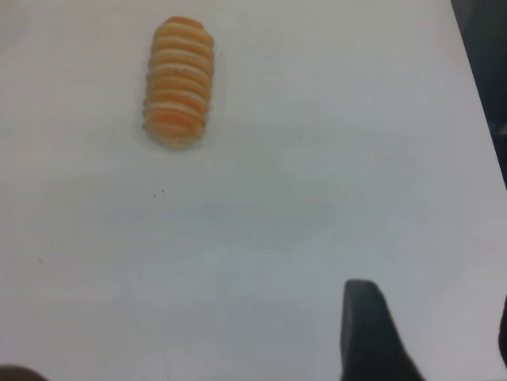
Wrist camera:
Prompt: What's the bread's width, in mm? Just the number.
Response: 63

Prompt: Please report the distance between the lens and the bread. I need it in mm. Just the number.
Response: 468

